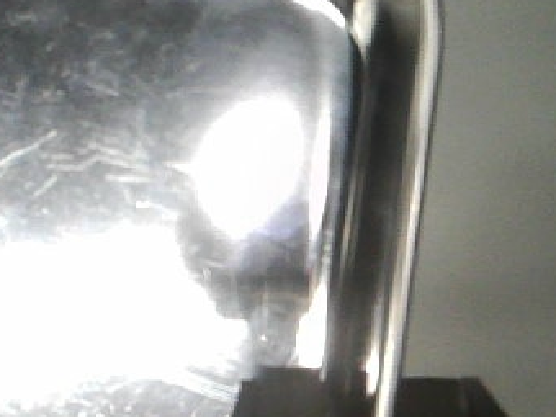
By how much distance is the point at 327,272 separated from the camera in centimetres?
14.2

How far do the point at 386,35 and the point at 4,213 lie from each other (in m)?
0.07

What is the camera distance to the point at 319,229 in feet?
0.47

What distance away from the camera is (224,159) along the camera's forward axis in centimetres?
14.7

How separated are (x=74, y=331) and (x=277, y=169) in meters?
0.04

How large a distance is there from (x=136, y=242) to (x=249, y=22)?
4.5 centimetres

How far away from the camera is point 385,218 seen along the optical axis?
0.13m

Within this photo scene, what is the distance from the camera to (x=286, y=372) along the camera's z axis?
4.31 inches

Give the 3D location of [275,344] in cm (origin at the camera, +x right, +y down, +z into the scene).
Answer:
(0.0, 2.4, 14.2)

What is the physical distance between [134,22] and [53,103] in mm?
21

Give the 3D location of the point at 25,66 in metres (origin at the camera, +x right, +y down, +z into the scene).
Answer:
(-0.045, -0.025, 0.149)

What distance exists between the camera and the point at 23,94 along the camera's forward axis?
5.80 inches

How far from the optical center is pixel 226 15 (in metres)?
0.15

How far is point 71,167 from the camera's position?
5.68 inches

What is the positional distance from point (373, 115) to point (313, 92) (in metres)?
0.01

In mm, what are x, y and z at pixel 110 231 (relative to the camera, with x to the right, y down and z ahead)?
(-29, 4, 144)

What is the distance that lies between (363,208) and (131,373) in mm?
49

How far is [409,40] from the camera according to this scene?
0.13 m
